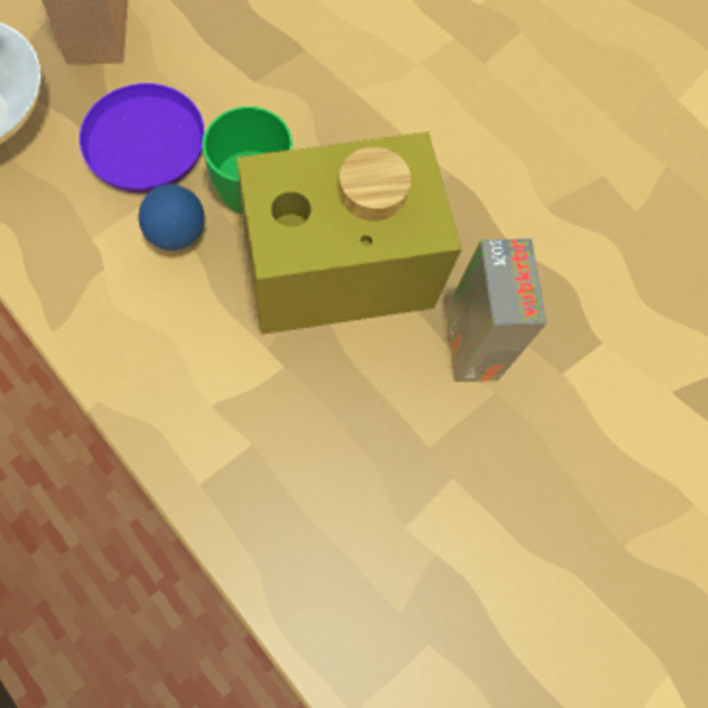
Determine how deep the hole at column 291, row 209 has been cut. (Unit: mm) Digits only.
24

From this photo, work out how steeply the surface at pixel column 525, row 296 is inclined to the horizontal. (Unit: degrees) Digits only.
0

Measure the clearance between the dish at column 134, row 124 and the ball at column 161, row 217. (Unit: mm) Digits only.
11

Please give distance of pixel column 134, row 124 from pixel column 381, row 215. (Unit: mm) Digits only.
205

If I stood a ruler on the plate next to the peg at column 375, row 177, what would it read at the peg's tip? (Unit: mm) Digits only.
13

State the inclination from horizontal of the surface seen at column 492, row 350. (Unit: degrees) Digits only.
90

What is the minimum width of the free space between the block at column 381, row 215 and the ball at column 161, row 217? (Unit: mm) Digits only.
23

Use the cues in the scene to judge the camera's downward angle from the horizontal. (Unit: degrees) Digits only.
71

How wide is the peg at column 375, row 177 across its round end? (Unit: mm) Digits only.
36

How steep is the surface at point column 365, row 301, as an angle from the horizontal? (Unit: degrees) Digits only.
90

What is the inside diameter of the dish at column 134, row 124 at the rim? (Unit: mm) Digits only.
78

